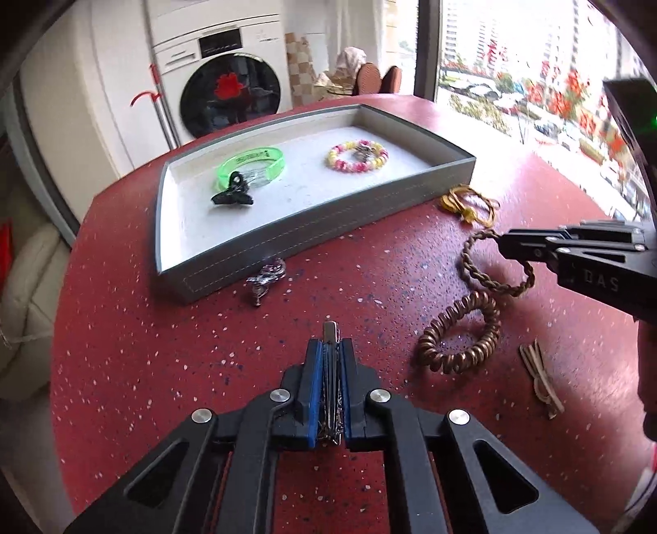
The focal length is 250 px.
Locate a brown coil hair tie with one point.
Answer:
[460, 333]

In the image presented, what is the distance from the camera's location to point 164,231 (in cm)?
16.7

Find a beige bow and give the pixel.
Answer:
(540, 378)

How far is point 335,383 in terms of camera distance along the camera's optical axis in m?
0.105

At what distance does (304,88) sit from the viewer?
3.537 feet

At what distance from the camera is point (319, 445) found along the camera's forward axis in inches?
4.21

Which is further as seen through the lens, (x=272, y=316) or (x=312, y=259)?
(x=312, y=259)

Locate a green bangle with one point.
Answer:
(251, 164)

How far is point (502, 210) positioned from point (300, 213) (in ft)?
0.674

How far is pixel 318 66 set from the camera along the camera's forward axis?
1025mm

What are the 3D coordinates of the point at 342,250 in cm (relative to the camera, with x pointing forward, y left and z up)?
(18.2, -0.8, 2.2)

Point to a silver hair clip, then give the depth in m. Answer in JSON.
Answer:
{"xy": [331, 333], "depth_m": 0.126}

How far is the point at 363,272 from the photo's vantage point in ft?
0.554

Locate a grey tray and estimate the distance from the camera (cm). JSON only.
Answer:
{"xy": [312, 214], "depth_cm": 15.8}

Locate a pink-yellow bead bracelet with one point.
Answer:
(358,156)

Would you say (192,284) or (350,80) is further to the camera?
(350,80)

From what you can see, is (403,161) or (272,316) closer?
(272,316)

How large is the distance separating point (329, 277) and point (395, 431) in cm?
11.7

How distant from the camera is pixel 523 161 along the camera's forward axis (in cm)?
28.8

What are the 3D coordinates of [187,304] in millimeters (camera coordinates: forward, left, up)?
(159, 102, -17)

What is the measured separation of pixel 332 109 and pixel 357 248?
254 mm

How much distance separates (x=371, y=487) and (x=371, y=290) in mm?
117

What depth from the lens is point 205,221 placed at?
209 mm
